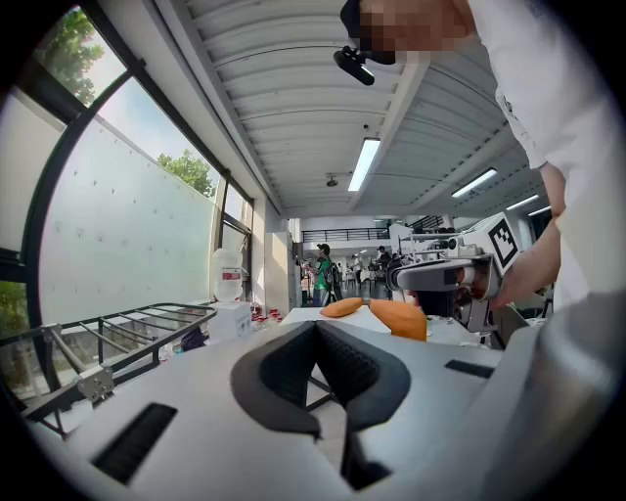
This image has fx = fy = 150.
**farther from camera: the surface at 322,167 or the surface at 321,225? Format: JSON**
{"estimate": "surface at 321,225"}

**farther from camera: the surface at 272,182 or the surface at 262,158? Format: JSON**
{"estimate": "surface at 272,182"}

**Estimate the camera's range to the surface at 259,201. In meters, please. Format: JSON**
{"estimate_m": 2.74}

